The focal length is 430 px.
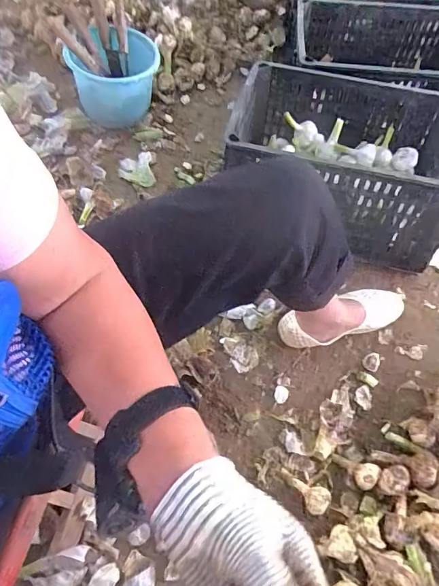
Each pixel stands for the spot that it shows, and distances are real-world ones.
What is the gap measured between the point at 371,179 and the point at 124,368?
589 millimetres

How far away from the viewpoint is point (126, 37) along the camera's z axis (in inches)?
40.64

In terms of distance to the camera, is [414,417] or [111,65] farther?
[111,65]

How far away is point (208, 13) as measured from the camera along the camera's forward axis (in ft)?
4.540

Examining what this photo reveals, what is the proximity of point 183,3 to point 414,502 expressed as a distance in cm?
154.5

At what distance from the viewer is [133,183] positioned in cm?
97.7

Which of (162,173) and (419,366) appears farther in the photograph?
(162,173)

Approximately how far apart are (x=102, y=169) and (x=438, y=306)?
773 mm

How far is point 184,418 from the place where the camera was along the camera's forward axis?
30.3 cm

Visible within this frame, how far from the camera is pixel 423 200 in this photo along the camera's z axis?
0.747 metres

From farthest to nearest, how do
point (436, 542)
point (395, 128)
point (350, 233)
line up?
point (395, 128) → point (350, 233) → point (436, 542)

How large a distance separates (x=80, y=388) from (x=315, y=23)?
1.184 m

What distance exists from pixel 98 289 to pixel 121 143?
31.14 inches

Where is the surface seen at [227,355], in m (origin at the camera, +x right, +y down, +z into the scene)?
(0.016, 0.115, 0.786)

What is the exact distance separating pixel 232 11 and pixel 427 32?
594 mm

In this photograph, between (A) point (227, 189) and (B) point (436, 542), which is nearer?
(A) point (227, 189)

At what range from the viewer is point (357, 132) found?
3.255ft

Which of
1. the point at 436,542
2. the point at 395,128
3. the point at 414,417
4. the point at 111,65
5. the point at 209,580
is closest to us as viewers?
the point at 209,580

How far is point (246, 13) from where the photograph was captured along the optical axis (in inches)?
51.03

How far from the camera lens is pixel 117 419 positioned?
30.5 centimetres

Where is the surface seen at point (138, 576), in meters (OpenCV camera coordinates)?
(-0.110, 0.387, 0.586)

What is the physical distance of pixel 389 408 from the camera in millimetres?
741

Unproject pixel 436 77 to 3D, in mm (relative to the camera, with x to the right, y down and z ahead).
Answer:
(459, -455, 906)
